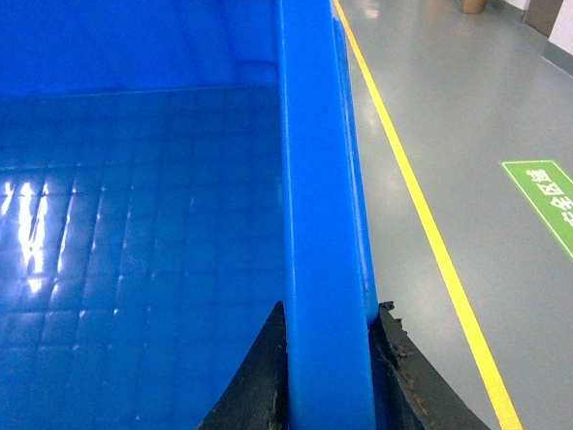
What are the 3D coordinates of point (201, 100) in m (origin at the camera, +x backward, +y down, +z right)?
(-0.294, -0.086, -0.064)

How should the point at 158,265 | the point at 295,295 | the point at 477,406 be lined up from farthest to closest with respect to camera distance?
the point at 477,406 → the point at 158,265 → the point at 295,295

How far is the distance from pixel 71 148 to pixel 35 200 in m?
0.045

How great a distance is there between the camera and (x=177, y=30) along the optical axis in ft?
0.799

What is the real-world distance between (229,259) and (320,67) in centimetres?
16.8

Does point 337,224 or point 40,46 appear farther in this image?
point 40,46

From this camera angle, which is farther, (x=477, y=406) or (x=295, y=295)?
(x=477, y=406)

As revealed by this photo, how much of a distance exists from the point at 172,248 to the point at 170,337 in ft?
0.186

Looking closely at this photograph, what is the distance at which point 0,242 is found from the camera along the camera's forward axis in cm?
26.1

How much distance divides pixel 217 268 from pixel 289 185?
0.171m

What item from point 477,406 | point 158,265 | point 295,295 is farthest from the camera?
point 477,406

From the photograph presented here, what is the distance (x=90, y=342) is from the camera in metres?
0.229

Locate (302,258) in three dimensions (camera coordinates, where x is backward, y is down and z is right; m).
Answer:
(-0.078, 0.009, 0.003)

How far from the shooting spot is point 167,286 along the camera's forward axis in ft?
0.789

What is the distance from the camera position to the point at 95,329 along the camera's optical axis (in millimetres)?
232

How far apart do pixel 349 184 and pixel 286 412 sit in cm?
4.7

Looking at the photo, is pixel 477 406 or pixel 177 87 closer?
pixel 177 87

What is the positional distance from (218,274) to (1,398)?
0.451 ft

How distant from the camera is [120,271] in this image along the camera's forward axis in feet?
0.810

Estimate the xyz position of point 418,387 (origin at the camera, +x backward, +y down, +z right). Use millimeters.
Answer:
(-68, 31, 24)

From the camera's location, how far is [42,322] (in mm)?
236

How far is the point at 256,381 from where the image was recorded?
6.7cm

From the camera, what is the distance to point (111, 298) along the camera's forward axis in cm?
24.0
